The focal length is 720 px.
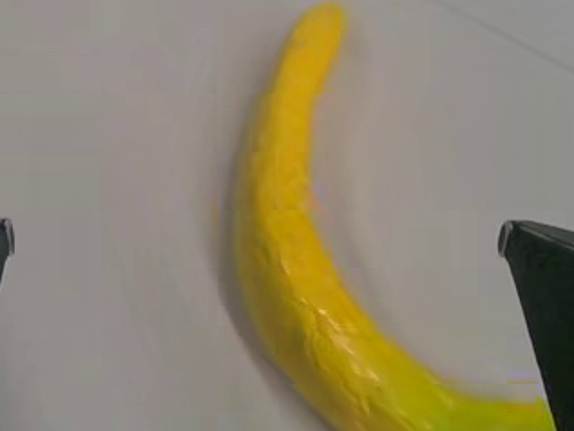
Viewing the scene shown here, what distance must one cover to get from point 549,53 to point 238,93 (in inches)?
4.84

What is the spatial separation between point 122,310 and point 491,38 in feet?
0.55

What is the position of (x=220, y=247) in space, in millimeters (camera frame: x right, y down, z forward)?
(-19, 9, 202)

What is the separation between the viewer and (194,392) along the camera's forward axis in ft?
0.60

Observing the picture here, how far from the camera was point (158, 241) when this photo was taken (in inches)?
7.84

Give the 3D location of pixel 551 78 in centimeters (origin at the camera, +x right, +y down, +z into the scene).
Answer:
(9.5, -5.0, 26.7)

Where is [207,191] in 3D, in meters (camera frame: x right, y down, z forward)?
(-0.024, -0.007, 0.209)

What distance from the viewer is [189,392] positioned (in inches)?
7.22

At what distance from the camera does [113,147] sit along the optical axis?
20.9 centimetres

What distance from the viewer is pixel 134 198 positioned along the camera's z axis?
203 millimetres

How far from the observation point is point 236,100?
226 mm

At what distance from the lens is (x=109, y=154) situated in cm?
20.7

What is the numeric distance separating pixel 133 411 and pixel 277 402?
0.04 metres

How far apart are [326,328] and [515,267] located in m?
0.07

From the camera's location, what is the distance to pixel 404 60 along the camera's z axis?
9.92 inches

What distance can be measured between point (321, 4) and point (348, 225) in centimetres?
7.5

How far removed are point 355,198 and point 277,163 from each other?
0.04 metres

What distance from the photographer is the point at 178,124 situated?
0.22m
